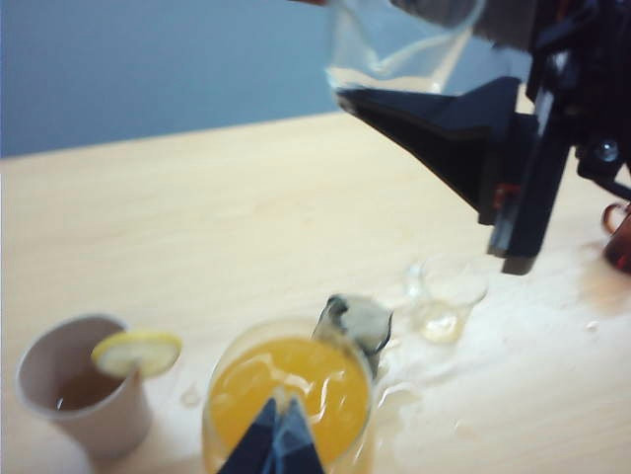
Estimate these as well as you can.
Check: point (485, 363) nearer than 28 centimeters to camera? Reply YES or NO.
NO
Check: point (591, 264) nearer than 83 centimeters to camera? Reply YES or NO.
YES
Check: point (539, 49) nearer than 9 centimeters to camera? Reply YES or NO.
NO
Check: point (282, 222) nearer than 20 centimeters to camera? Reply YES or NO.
NO
